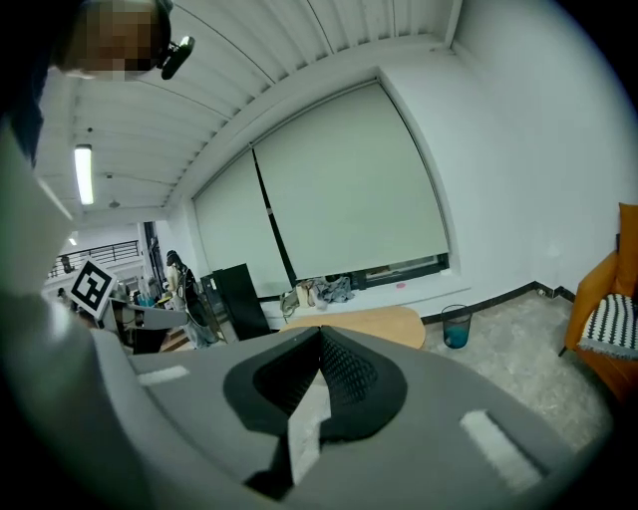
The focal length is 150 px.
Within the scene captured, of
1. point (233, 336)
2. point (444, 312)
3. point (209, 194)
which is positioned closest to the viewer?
point (444, 312)

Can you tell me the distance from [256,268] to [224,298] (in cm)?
78.0

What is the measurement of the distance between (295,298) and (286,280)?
28.8 cm

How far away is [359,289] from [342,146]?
4.895 ft

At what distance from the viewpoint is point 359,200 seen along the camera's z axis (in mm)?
1374

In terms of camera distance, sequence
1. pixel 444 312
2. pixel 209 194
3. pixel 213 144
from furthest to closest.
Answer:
pixel 209 194
pixel 213 144
pixel 444 312

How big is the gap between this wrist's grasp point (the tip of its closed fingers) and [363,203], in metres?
1.419

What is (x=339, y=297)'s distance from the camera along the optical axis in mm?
1437

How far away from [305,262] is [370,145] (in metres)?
1.404

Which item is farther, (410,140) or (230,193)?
(230,193)

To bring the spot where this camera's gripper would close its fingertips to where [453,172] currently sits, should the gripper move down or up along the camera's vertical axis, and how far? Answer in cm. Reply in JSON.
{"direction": "up", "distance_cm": 69.1}

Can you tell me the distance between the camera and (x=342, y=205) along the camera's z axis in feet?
4.736

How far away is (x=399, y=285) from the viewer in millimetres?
1381

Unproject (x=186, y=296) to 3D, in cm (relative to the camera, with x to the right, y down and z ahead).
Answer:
(-180.0, 57.6, 155.0)

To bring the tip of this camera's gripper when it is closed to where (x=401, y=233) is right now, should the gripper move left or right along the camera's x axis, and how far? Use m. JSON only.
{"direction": "right", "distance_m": 0.730}

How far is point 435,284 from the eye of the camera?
1.148 metres

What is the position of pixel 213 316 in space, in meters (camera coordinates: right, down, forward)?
(-1.170, 0.681, 1.338)

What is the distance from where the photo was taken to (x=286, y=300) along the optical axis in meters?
1.638

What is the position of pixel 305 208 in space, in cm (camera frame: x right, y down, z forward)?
(-18.8, -48.5, 159.4)

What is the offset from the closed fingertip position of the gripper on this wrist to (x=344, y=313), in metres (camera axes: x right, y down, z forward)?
(0.171, 0.404, 0.978)

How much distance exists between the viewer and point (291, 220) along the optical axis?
66.33 inches

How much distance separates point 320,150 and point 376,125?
621 millimetres

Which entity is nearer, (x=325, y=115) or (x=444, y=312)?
(x=444, y=312)

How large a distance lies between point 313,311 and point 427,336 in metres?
1.086

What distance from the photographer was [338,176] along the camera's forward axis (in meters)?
1.397

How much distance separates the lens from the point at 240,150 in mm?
1711

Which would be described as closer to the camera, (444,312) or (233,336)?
(444,312)
